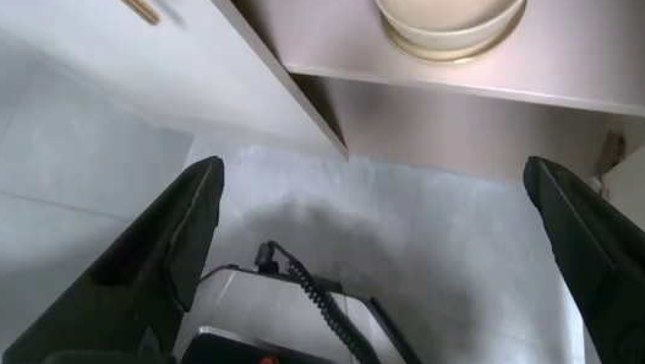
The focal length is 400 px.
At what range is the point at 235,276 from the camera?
24.12 inches

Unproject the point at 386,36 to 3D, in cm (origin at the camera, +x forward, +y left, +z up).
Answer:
(45.8, -7.4, 16.9)

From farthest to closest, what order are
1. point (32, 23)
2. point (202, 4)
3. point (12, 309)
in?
point (12, 309), point (32, 23), point (202, 4)

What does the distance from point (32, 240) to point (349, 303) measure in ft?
1.766

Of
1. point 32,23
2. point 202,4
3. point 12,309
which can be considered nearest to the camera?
point 202,4

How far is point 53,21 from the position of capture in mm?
451

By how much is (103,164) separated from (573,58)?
76.2cm

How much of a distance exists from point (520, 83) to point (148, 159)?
0.723 meters

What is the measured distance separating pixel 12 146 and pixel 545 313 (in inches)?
35.57

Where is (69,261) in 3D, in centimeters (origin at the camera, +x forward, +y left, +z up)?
(76.0, 45.9, -14.5)

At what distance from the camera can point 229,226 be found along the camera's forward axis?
931mm

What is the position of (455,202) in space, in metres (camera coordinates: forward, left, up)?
(0.782, -0.265, -0.041)

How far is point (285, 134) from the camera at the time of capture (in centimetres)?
66.0

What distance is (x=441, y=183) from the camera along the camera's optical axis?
80.1cm

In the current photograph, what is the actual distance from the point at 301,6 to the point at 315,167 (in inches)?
17.29

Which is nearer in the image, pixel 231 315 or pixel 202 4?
pixel 202 4

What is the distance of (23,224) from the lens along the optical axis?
0.673 metres

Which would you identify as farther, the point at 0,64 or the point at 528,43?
the point at 0,64

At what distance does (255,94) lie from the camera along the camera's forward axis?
51.2 centimetres

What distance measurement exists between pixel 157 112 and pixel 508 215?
67.3 centimetres

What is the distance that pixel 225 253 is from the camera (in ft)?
3.020

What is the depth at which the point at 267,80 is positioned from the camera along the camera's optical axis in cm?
45.2

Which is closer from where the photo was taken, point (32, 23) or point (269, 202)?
point (32, 23)
